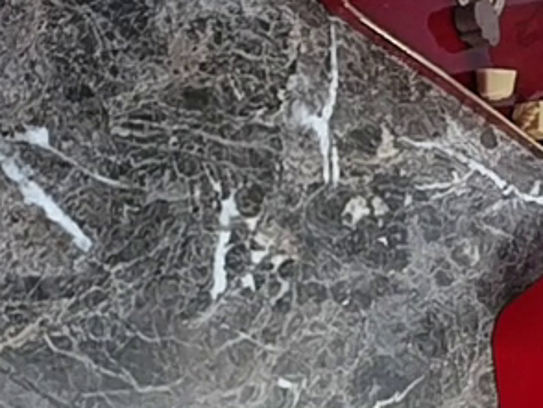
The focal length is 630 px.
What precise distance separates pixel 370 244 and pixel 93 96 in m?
0.142

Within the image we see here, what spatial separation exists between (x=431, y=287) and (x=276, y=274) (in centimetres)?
9.7

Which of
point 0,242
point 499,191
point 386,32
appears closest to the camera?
point 0,242

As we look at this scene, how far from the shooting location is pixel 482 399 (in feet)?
1.126

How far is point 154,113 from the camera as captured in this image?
225mm

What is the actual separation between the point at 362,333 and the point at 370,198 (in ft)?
0.204

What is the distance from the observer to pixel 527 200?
36.7 centimetres

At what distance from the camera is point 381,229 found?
292mm

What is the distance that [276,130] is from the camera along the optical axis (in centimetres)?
25.7

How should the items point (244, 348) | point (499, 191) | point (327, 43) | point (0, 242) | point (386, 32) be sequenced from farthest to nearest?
point (499, 191) → point (386, 32) → point (327, 43) → point (244, 348) → point (0, 242)

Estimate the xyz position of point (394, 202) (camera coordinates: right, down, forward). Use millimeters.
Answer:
(58, -1, 297)

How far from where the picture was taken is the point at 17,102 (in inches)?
7.70

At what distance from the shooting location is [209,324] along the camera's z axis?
239 mm

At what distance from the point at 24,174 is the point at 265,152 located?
3.82 inches

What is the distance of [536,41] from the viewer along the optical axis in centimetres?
37.3

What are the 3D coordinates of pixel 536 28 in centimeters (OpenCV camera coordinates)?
(17.2, -11.0, 37.4)

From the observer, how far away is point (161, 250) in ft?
0.748

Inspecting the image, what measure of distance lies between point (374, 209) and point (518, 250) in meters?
0.126

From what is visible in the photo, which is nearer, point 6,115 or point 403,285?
point 6,115

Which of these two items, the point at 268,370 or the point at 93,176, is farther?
the point at 268,370

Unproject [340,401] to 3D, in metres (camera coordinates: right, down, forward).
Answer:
(0.031, 0.090, 0.279)

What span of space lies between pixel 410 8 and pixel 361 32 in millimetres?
43

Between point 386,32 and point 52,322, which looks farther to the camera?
point 386,32
